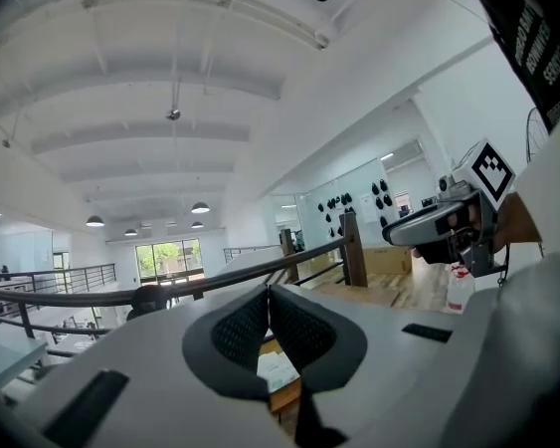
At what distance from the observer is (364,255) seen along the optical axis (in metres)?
2.945

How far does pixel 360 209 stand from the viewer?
3.348 m

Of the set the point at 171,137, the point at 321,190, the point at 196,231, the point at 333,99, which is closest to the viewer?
the point at 333,99

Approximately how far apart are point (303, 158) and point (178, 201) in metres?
5.240

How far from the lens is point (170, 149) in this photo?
2869 mm

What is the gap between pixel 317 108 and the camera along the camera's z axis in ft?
5.328

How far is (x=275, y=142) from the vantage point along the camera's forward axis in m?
2.518

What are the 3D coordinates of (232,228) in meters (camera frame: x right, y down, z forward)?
(-1.783, 0.182, 5.441)

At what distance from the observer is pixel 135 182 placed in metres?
3.291

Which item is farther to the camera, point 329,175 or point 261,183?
point 329,175

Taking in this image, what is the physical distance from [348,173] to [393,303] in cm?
342.4

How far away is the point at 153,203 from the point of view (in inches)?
180.94

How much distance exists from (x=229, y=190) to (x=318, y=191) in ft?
10.059

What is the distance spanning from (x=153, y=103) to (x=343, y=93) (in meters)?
2.938

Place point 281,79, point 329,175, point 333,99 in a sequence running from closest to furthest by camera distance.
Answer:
point 333,99 < point 281,79 < point 329,175

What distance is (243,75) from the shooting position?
164.3 centimetres

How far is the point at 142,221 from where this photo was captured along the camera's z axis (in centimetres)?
453.7

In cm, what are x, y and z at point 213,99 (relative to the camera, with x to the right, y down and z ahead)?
(-113.4, -218.8, 196.5)

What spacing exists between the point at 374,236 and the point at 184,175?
5473 millimetres

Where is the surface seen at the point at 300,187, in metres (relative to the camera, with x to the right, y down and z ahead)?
(0.611, -1.040, 4.231)

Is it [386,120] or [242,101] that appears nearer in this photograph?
[386,120]

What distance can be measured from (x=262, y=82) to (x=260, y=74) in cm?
16.6

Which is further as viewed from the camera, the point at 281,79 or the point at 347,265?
the point at 281,79
